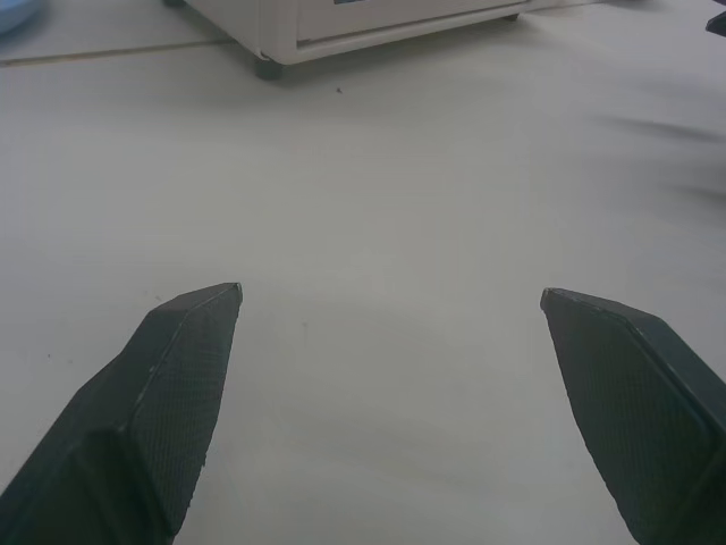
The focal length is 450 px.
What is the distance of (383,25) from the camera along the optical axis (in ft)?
0.85

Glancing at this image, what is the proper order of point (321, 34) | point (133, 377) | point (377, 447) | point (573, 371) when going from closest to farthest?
1. point (133, 377)
2. point (573, 371)
3. point (377, 447)
4. point (321, 34)

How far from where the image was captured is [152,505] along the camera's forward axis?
0.06 meters

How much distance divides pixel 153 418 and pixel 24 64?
0.26m

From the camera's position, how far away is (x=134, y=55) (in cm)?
24.8

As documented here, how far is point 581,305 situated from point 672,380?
1.00 inches

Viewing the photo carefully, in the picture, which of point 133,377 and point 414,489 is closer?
point 133,377

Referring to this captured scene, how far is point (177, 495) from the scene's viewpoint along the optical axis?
0.07 meters

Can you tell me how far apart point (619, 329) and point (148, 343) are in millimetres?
75

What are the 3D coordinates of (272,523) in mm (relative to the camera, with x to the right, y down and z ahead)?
(-20, 54, 96)

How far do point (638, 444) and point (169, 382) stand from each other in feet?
0.23

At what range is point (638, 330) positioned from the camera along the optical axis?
0.07 metres

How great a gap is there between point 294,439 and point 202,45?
0.25 metres

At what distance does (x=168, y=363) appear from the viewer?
0.215 feet

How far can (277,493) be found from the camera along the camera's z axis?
4.01 inches

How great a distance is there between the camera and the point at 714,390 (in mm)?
61

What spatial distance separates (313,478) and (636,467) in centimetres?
7.1

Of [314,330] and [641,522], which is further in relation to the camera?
[314,330]

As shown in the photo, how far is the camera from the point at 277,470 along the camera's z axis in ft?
0.35

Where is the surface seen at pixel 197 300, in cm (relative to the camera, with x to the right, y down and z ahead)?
(-3.1, 0.5, 8.3)

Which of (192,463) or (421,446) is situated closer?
(192,463)

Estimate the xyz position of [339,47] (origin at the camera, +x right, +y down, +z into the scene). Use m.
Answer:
(-0.013, -0.127, 0.249)

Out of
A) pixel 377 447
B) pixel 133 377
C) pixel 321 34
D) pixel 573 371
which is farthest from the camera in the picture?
pixel 321 34
